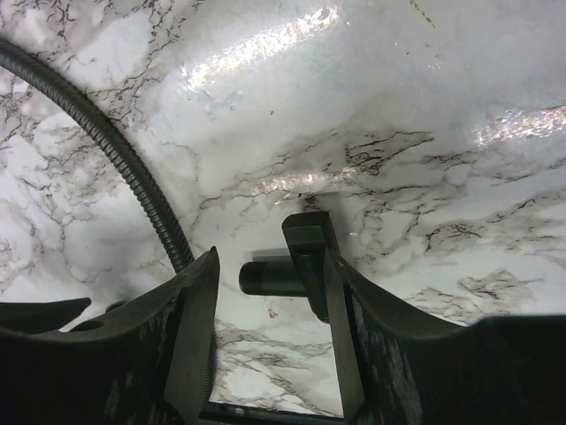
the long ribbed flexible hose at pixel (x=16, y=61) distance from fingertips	19 cm.
